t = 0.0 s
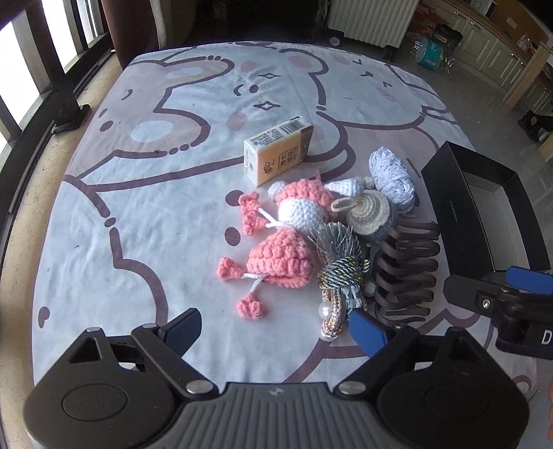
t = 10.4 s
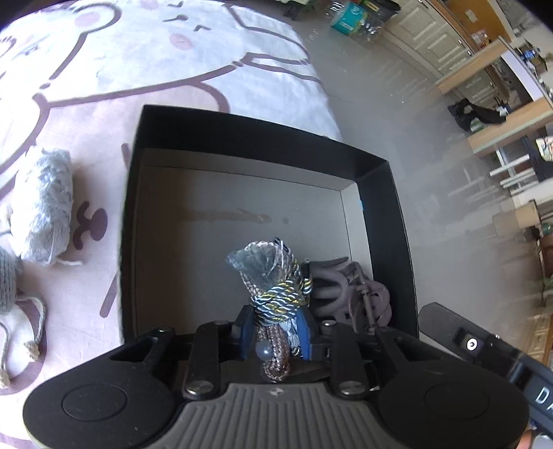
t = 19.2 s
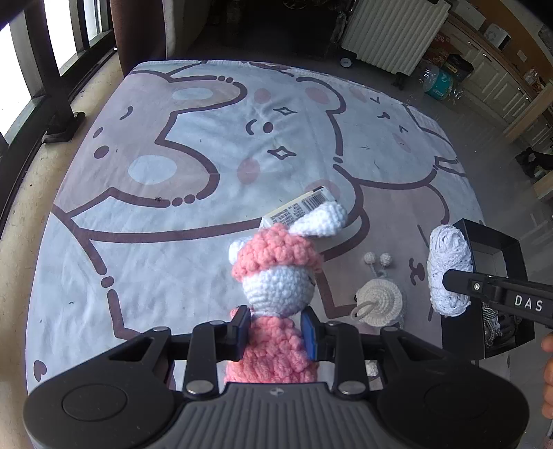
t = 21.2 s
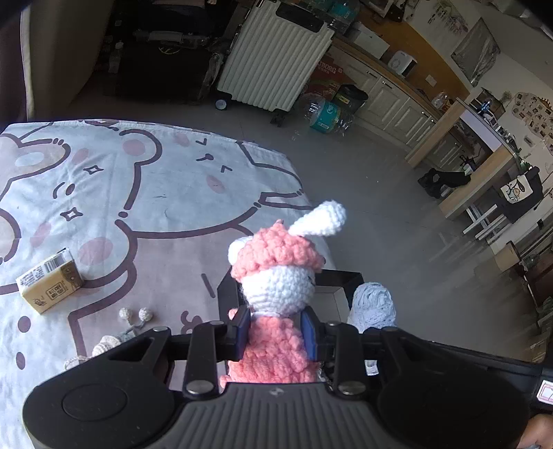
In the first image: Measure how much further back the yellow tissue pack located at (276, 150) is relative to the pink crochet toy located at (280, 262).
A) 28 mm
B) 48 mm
B
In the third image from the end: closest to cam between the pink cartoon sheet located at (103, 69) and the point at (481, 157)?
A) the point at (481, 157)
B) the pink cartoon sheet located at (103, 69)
B
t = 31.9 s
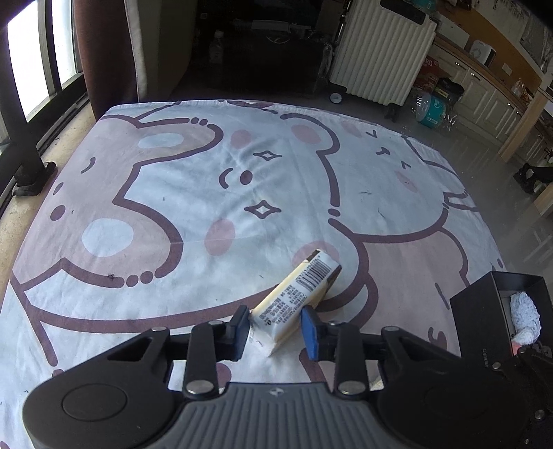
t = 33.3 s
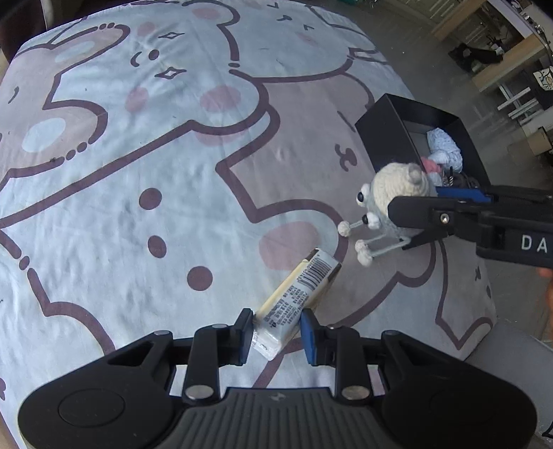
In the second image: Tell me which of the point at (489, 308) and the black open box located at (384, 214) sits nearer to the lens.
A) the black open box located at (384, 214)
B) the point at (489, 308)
A
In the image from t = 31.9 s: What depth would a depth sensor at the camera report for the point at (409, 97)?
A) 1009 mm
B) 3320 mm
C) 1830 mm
A
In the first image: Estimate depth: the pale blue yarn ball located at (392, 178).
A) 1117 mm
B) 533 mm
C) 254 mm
C
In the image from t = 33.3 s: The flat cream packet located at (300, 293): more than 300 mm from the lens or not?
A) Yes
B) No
B
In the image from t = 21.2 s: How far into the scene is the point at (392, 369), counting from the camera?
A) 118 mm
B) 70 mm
B
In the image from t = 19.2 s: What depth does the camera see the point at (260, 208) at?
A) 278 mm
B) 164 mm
A
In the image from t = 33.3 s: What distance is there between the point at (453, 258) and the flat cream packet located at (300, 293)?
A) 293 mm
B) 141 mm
A
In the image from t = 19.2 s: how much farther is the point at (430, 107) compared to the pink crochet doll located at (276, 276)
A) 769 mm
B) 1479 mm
A
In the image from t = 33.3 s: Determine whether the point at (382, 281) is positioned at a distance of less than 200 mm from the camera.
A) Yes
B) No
B
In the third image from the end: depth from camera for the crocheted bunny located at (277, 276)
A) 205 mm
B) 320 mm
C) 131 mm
C
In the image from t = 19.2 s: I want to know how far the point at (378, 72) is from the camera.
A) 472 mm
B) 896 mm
B
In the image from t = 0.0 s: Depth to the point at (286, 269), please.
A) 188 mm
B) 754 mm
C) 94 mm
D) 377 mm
A
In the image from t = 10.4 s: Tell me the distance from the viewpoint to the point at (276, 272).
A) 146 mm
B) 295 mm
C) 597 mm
A
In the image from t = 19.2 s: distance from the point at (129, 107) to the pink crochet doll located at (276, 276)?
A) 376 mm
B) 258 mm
A
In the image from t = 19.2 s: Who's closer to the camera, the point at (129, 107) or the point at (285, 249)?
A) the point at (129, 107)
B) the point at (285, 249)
B
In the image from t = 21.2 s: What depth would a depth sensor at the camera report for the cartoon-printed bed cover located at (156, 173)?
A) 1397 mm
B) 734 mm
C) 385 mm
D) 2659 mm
C
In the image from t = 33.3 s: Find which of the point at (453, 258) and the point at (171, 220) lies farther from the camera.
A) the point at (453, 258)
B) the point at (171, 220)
A
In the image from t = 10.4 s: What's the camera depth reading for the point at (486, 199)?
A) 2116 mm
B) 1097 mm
B
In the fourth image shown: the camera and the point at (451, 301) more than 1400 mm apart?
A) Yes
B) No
B
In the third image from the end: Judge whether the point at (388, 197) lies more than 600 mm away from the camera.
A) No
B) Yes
B
